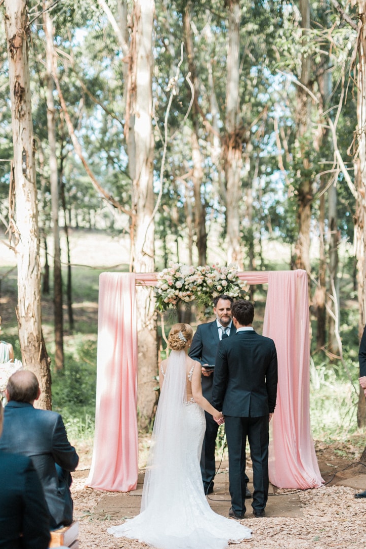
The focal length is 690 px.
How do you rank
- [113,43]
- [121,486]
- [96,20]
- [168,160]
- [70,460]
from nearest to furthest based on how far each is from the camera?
1. [70,460]
2. [121,486]
3. [96,20]
4. [113,43]
5. [168,160]

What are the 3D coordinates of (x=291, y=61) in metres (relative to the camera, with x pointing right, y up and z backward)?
(2.09, 4.09, -13.07)

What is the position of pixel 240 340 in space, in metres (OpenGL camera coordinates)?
(0.51, -0.59, -6.12)

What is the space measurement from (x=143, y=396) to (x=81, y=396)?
4640 millimetres

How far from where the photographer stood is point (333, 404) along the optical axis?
36.6 feet

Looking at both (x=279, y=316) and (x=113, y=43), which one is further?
(x=113, y=43)

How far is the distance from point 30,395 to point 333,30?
10.8 metres

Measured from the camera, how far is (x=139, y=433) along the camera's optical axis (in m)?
10.3

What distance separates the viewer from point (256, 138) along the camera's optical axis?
79.1 feet

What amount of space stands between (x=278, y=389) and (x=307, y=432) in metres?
0.60

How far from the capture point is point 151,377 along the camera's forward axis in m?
10.7

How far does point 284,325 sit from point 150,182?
12.6 feet

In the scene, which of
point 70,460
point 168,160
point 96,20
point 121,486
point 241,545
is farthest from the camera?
point 168,160

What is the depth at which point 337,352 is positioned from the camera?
61.6ft

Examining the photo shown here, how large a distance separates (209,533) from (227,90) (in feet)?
37.1

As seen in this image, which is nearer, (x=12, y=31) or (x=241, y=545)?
(x=241, y=545)

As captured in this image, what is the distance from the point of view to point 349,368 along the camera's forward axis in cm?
1347

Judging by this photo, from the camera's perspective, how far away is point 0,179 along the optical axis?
24049 millimetres

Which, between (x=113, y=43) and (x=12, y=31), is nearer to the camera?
(x=12, y=31)

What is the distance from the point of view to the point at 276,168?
85.0ft

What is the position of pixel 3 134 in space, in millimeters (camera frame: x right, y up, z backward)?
(-6153, 4813, -23845)

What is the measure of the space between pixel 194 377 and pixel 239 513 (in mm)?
1264

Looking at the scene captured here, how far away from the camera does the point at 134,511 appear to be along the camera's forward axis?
6653mm
